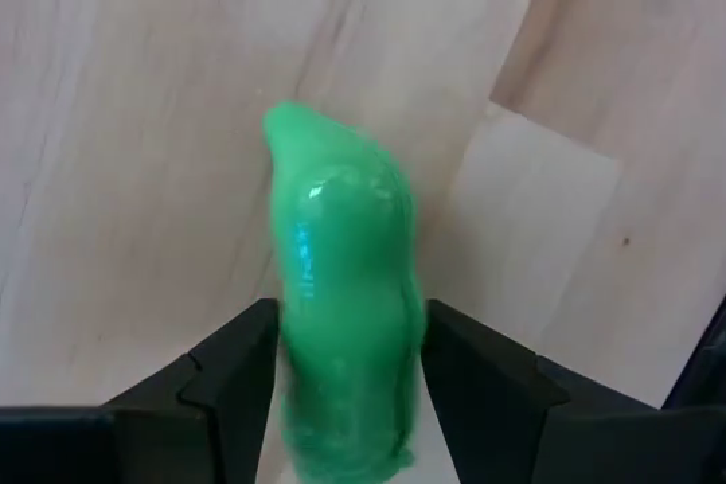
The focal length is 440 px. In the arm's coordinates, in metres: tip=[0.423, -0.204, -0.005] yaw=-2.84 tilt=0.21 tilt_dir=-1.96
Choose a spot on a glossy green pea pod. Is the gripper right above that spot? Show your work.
Glossy green pea pod: pixel (354, 323)
Going straight down, the gripper lands at: (356, 321)
Gap right in the picture ≈ -0.006 m
Gap up in the picture ≈ 0.008 m
Picture right, in the arm's axes = (cos(yaw), sin(yaw)) = (cos(-2.84), sin(-2.84)) = (-0.955, -0.297)
Picture up, in the arm's axes = (-sin(yaw), cos(yaw)) = (0.297, -0.955)
Move = gap right × picture right + gap up × picture up = -0.006 × (-0.955, -0.297) + 0.008 × (0.297, -0.955) = (0.008, -0.006) m
New position = tip + move = (0.423, -0.204) + (0.008, -0.006) = (0.431, -0.210) m
Distance to move = √(0.008² + (-0.006)²) = 0.010 m
Lined up (within 0.02 m)? 0.010 < 0.02, so yes
